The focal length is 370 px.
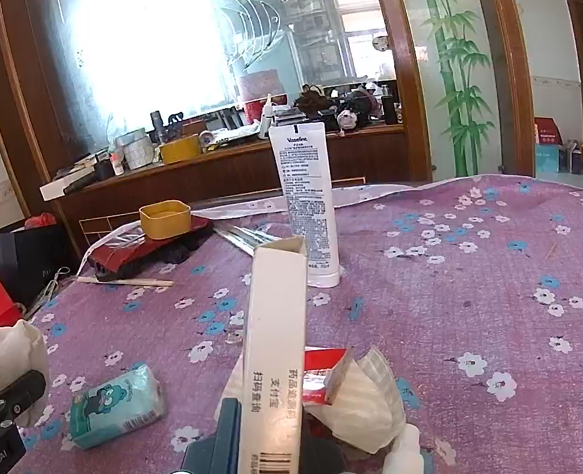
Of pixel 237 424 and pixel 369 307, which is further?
pixel 369 307

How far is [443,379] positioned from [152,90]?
119.2cm

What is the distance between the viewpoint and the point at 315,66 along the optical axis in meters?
0.920

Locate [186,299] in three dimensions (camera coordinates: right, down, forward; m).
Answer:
(-0.117, 0.067, 0.394)

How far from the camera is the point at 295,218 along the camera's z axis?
1.155ft

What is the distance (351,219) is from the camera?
52.0 centimetres

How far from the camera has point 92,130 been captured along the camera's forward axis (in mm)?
1204

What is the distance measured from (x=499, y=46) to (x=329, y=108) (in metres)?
0.444

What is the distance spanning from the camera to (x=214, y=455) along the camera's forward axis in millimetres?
76

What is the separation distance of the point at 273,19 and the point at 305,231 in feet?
2.659

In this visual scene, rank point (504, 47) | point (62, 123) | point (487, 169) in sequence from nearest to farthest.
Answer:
point (504, 47) → point (487, 169) → point (62, 123)

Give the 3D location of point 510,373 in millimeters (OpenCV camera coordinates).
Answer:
(157, 85, 213)

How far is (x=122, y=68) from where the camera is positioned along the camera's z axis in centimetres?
110.3

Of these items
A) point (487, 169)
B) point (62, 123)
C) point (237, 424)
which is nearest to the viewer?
point (237, 424)

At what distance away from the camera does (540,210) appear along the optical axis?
1.465 feet

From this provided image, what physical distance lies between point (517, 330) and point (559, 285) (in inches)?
3.81

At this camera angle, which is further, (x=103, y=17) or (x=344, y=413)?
(x=103, y=17)

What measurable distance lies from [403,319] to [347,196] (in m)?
0.325

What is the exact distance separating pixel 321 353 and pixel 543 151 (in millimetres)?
3918

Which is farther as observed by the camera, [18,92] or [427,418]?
[18,92]

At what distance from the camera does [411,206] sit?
1.766ft

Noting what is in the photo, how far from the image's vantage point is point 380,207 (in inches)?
21.54

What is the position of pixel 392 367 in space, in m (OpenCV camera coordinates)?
(0.074, 0.090, 0.243)
